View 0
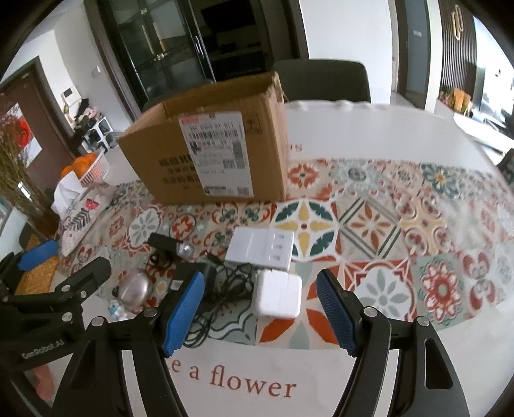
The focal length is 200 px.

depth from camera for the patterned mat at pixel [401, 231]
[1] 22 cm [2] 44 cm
[1]

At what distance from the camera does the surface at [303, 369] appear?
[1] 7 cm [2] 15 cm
[2]

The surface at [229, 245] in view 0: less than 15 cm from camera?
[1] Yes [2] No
[2]

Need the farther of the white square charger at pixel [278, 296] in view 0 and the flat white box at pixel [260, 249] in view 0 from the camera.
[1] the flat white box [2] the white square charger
[1]

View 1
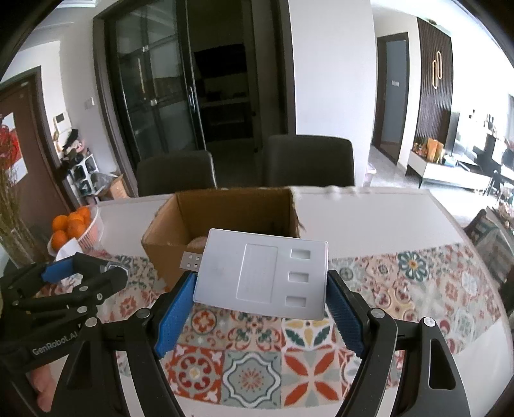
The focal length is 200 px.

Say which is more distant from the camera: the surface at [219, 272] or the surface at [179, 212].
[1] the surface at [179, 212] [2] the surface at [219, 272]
[1]

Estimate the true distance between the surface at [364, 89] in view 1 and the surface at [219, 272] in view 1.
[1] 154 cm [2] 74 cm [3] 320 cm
[1]

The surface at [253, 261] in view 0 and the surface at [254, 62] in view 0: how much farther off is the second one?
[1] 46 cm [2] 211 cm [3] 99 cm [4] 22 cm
[2]

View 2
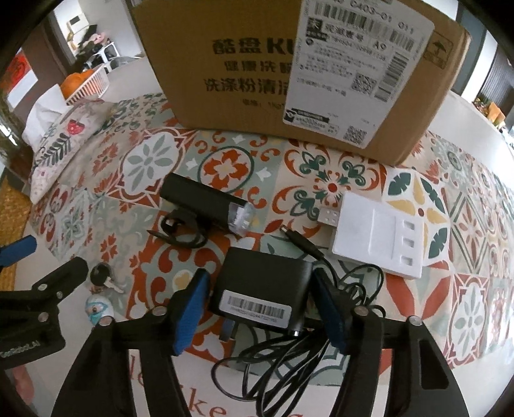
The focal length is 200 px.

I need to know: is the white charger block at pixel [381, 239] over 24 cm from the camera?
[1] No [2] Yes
[1]

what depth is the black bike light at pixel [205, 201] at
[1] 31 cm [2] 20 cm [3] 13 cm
[3]

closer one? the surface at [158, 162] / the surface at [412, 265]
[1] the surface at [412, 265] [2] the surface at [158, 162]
[1]

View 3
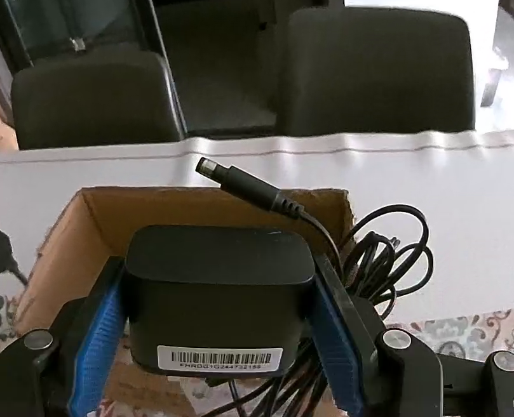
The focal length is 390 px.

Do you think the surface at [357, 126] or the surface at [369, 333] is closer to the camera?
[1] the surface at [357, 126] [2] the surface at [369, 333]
[2]

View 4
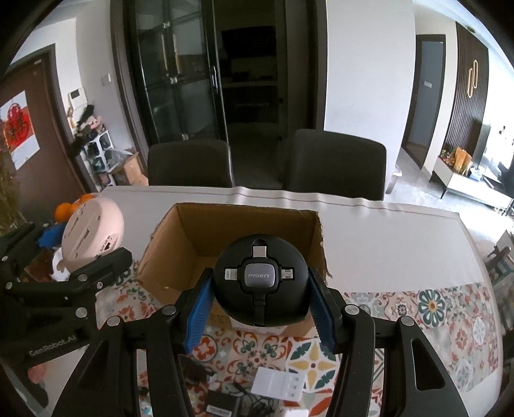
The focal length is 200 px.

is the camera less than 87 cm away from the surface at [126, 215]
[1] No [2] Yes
[2]

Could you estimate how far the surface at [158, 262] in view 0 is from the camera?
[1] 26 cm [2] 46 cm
[1]

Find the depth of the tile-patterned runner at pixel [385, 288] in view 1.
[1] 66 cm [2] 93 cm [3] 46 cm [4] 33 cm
[4]

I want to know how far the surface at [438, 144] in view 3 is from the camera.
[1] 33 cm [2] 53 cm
[2]

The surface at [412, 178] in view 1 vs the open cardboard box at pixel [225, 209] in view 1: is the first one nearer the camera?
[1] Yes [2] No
[2]

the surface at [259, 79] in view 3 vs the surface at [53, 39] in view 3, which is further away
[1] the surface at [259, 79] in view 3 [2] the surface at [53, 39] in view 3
[1]

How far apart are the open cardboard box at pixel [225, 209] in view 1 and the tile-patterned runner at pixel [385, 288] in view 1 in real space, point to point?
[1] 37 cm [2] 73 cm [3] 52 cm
[1]

